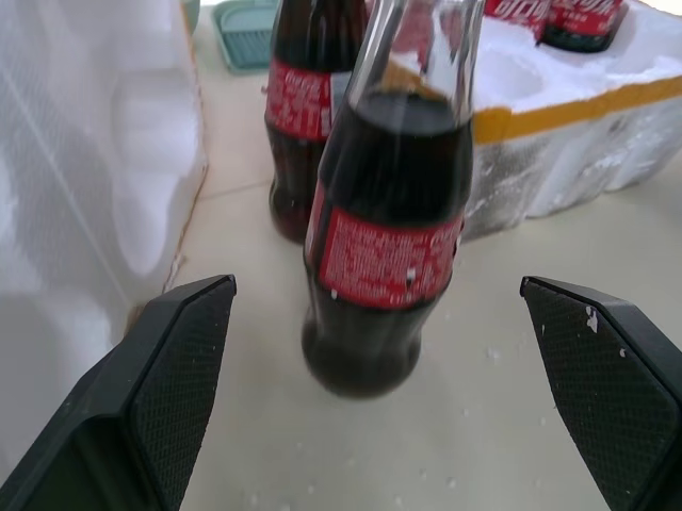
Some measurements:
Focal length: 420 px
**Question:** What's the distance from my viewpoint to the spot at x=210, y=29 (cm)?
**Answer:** Approx. 50.0 cm.

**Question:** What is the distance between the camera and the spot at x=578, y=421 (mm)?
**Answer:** Approx. 80 mm.

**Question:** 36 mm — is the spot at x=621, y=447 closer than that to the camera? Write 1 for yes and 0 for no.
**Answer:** 0

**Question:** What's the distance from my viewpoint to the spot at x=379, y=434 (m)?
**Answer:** Approx. 0.189 m.

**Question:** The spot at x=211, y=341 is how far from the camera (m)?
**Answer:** Approx. 0.086 m.

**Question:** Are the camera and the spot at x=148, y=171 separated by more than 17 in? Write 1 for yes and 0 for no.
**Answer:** 0

